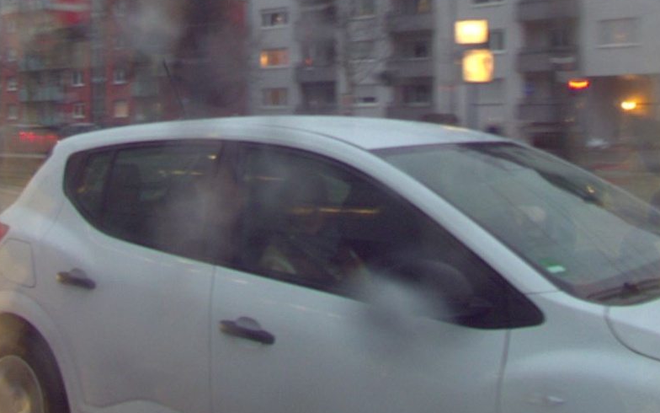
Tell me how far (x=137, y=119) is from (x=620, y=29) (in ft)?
139

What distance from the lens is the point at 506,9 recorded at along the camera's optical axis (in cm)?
4574

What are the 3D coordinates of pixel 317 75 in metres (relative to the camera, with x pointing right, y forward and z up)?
(-0.78, 52.89, 8.08)

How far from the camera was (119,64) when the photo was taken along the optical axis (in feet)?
41.2

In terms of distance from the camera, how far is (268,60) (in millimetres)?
56214

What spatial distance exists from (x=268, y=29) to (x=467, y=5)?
48.9 feet

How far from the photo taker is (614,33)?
4257 cm

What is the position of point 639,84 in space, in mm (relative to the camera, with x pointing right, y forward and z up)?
(17394, 48899, 6772)

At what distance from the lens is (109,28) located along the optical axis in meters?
12.5

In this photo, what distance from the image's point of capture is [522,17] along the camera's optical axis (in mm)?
44596

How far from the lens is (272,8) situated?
182 ft

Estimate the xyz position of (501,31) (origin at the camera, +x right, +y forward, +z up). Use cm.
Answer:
(928, 4618, 928)

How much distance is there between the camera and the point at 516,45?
45.6m

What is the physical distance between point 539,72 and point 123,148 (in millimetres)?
43219

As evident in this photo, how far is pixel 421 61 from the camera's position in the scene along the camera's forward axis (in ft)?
166
